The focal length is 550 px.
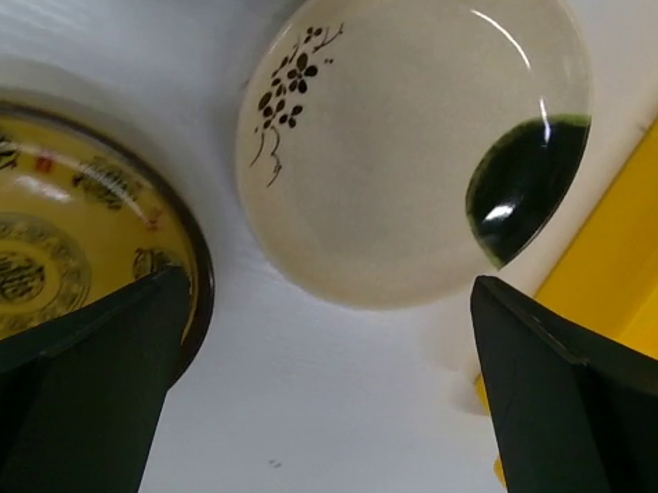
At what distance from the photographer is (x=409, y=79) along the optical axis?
0.693 feet

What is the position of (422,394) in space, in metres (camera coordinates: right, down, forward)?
(0.053, 0.084, 0.312)

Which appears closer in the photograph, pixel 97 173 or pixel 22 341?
pixel 22 341

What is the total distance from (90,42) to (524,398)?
0.543ft

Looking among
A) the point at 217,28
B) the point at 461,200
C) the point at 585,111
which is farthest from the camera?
the point at 461,200

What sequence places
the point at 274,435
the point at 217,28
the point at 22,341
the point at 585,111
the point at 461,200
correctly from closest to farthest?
the point at 22,341, the point at 217,28, the point at 585,111, the point at 461,200, the point at 274,435

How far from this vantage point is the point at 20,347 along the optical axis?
91 millimetres

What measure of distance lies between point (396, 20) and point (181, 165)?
97 mm

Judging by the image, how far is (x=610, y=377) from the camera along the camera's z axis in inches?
2.96

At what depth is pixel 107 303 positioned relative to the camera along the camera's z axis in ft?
0.38

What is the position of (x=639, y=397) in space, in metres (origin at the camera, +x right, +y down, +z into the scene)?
(0.037, 0.018, 0.065)

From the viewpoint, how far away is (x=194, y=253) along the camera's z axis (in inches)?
8.27

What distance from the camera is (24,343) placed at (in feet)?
0.31

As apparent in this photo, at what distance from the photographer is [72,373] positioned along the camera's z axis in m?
0.09

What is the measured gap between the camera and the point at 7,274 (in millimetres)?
205

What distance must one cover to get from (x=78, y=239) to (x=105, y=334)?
11.5 cm

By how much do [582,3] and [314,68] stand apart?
116 millimetres

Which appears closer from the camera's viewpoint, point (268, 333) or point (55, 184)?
point (55, 184)

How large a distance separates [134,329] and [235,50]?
112 mm

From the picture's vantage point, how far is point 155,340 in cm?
13.0

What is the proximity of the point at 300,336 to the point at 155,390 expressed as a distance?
13.6 centimetres

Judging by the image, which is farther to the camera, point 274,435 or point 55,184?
point 274,435

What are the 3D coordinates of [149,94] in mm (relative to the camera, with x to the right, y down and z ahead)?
(-62, -53, 188)
